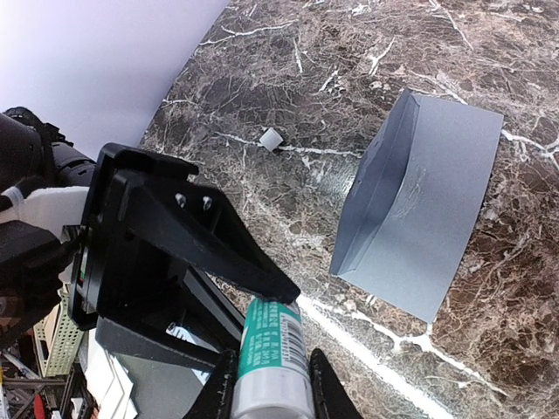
the spot at [432, 211] distance from viewpoint - 10.1 inches
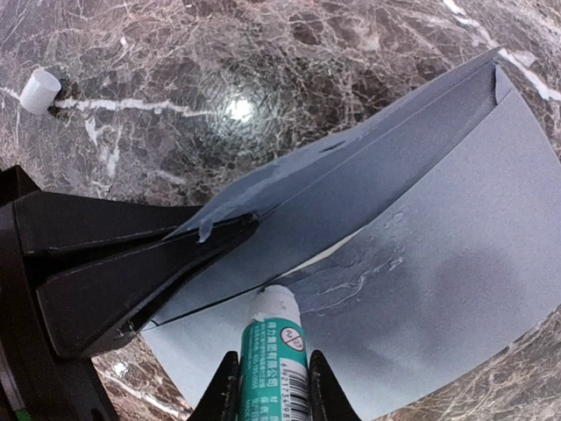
the spot at [212, 170] distance from viewpoint - 5.1 inches
